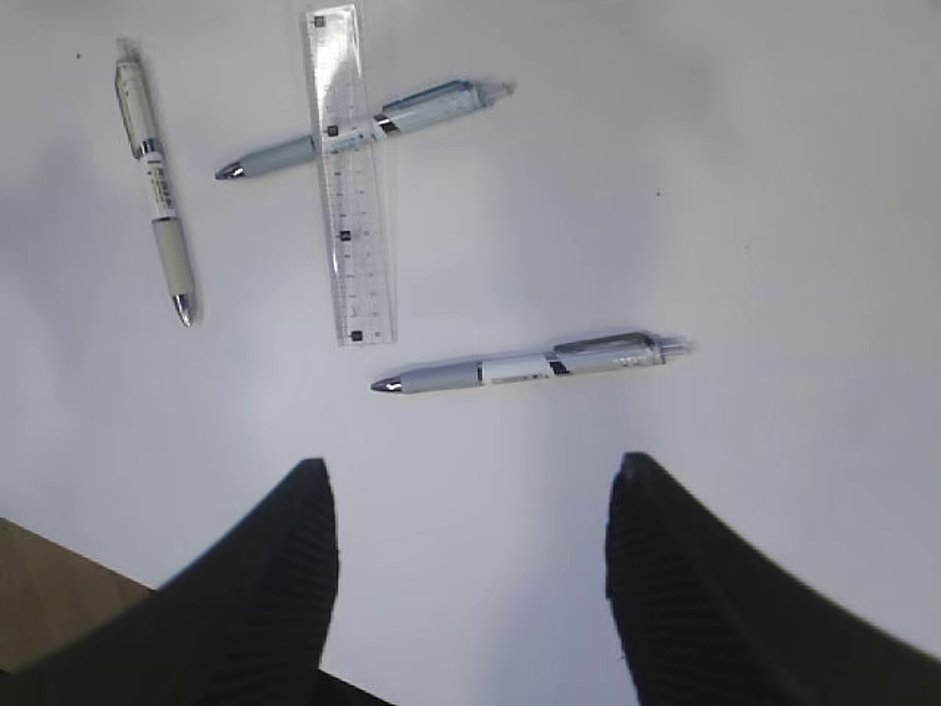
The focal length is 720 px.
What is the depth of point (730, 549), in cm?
8.7
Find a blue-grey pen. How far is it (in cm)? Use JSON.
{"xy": [638, 349], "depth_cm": 32.6}
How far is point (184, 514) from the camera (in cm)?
38.1
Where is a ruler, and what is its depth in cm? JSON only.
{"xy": [363, 309], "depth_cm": 35.7}
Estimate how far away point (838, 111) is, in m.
0.314
